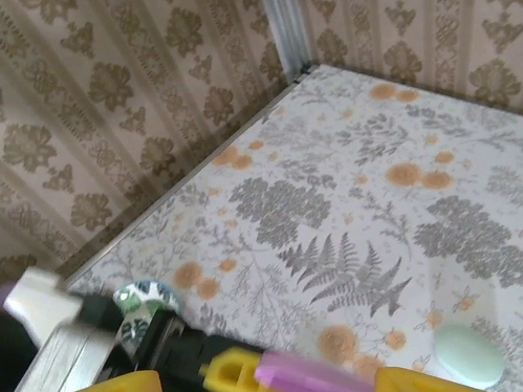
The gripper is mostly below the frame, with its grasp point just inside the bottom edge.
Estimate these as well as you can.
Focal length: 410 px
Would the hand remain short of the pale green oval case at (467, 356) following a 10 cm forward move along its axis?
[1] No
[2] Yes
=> 2
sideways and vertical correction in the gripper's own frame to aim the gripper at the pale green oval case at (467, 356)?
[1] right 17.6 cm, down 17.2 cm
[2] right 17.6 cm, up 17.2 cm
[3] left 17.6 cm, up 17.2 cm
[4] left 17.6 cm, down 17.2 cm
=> 1
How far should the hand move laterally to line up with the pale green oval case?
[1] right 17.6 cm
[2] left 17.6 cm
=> 1
